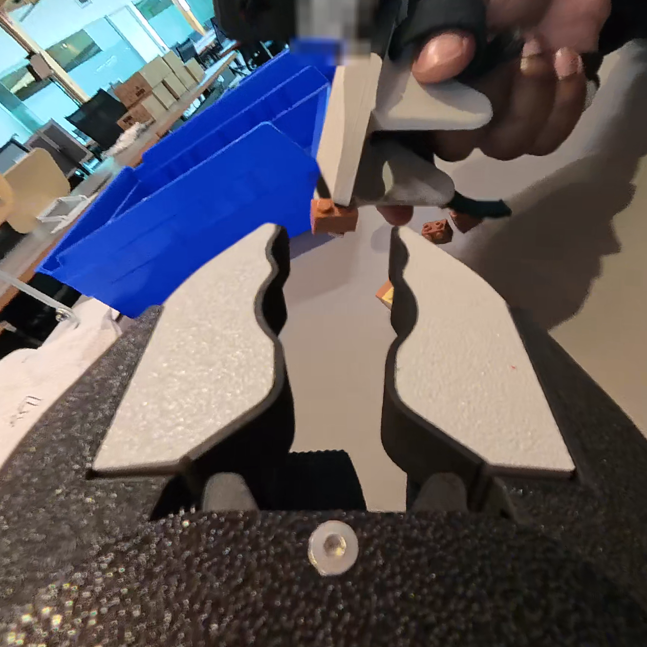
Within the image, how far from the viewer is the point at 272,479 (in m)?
0.216

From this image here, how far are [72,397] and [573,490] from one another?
0.265 ft

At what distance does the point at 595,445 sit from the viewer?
0.217 ft

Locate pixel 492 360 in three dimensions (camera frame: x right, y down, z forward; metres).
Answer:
(0.033, 0.006, 0.079)

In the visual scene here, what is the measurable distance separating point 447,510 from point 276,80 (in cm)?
49.2

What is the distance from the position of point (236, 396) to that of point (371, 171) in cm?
13.3

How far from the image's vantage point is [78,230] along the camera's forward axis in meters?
0.445

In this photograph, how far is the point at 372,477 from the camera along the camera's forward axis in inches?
7.66

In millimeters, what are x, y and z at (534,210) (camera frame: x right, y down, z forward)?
(123, -67, 227)

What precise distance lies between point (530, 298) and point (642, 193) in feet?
0.257

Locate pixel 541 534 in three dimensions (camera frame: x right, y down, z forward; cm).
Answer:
(2.9, 2.7, 5.7)

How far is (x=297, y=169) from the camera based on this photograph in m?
0.309

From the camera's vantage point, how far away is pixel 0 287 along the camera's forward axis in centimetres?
163.9

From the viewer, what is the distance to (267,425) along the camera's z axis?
2.87 inches

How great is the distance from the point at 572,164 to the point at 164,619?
0.277 meters

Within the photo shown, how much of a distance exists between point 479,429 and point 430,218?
23.2 cm

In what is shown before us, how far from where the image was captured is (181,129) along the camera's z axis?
1.605 feet

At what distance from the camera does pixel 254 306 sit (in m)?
0.093
